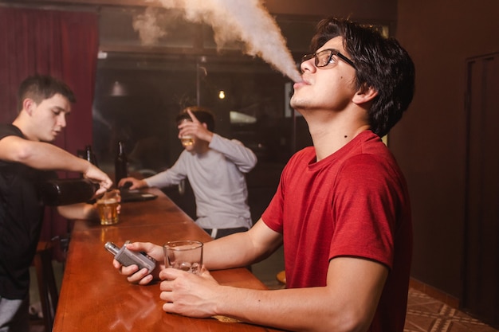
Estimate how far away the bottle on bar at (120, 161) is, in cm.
358.2
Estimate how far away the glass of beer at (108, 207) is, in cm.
232.4
